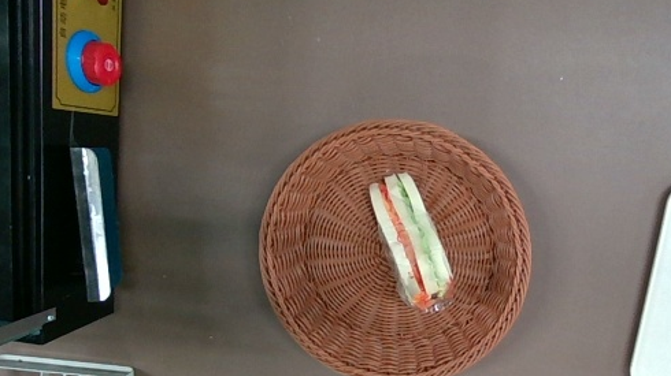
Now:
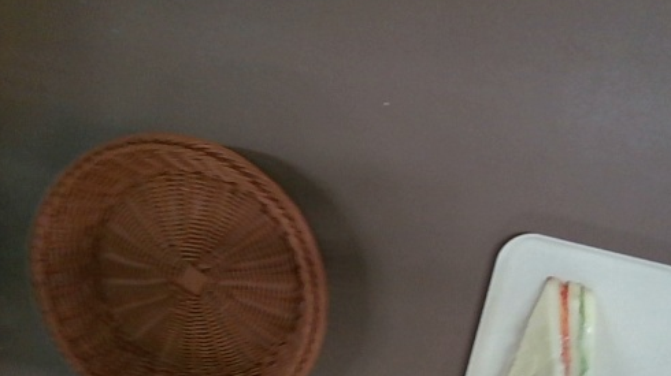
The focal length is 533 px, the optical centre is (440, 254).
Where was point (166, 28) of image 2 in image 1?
[363, 31]
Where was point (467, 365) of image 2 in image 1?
[642, 304]
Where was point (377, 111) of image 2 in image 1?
[553, 85]
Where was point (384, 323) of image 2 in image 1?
[565, 274]
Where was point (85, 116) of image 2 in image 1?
[291, 117]
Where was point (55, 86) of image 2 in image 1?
[264, 94]
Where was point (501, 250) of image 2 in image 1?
out of view
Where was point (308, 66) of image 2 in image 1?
[491, 52]
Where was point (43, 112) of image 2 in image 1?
[253, 118]
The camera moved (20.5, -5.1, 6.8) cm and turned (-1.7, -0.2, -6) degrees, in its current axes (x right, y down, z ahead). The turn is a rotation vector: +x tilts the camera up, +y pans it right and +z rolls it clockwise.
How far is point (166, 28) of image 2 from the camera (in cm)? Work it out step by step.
Same point in image 1: (363, 31)
Lens distortion: small
Corrected for the turn = (363, 31) rotated by (1.7, 0.2, 6) degrees = (389, 5)
Disparity in x = 389 - 166 = 223 px
Pixels from centre = 389 - 440 = -51 px
Depth = (focal length · move right - pixels from centre · move ahead) / disparity = (533 · 20.5 - (-51) · 6.8) / 223 = (10926.5 - (-346.8)) / 223 = 11273.3 / 223 = 50.6 cm
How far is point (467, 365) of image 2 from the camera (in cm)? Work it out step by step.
Same point in image 1: (642, 304)
Lens distortion: small
Corrected for the turn = (642, 304) rotated by (1.7, 0.2, 6) degrees = (638, 309)
Disparity in x = 638 - 467 = 171 px
Pixels from centre = 638 - 440 = 198 px
Depth = (focal length · move right - pixels from centre · move ahead) / disparity = (533 · 20.5 - 198 · 6.8) / 171 = (10926.5 - 1346.4) / 171 = 9580.1 / 171 = 56.0 cm
